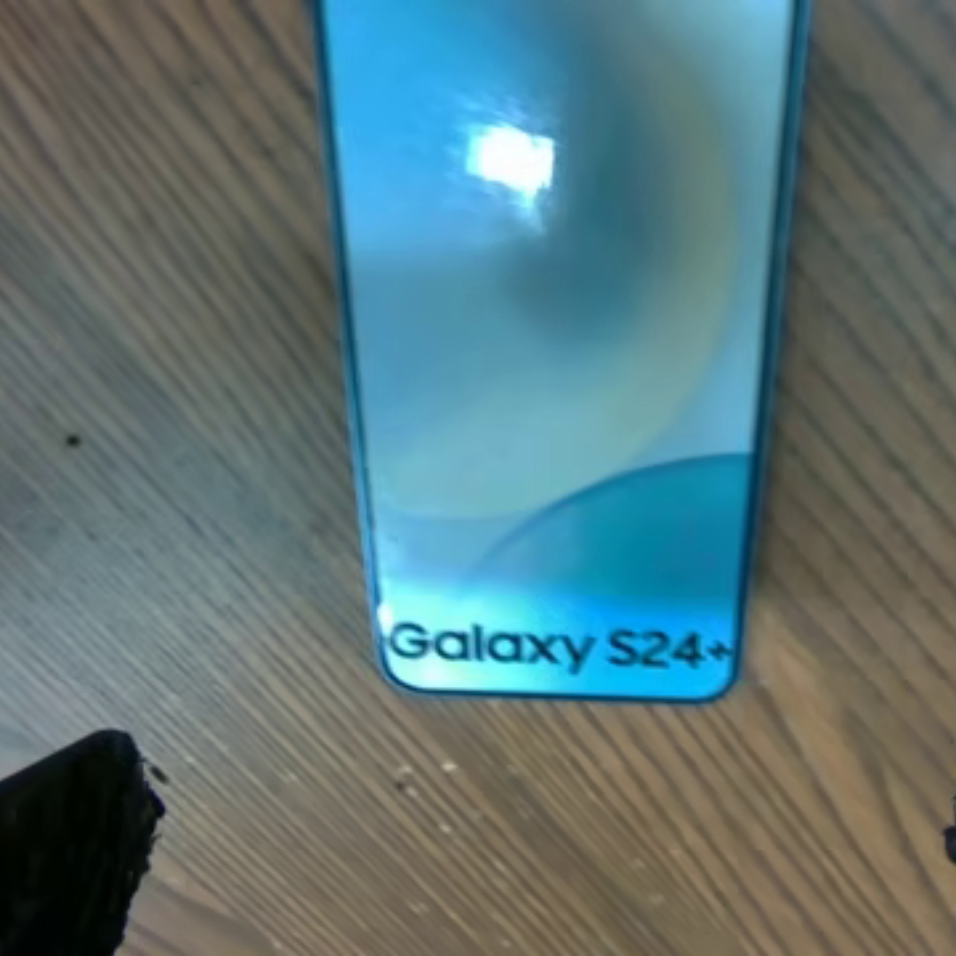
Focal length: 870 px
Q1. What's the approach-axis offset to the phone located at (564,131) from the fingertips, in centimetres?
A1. 7.8 cm

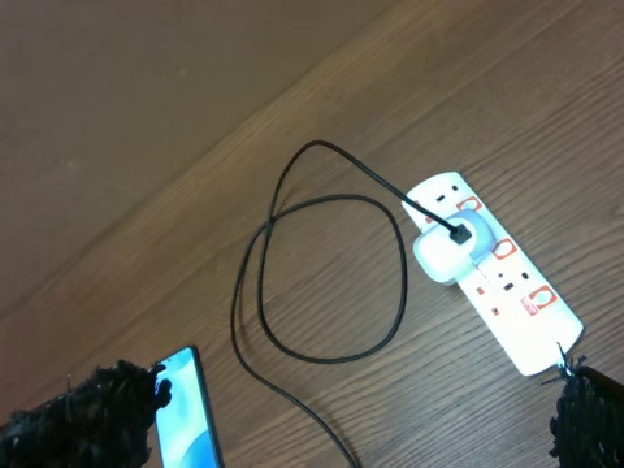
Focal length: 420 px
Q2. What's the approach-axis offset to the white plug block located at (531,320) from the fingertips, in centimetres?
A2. 22.5 cm

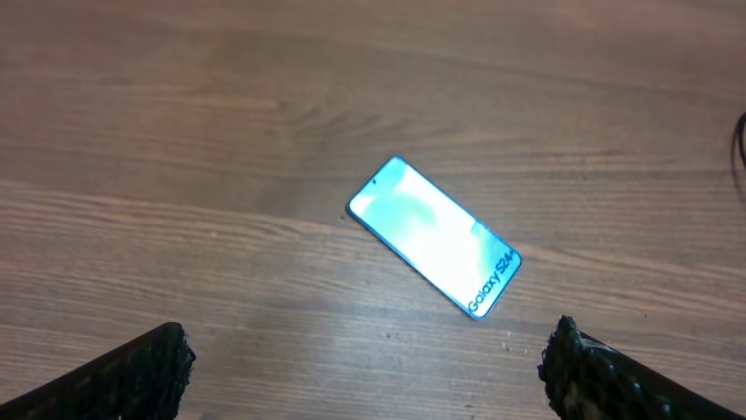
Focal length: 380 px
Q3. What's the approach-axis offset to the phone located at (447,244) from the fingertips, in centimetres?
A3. 22.6 cm

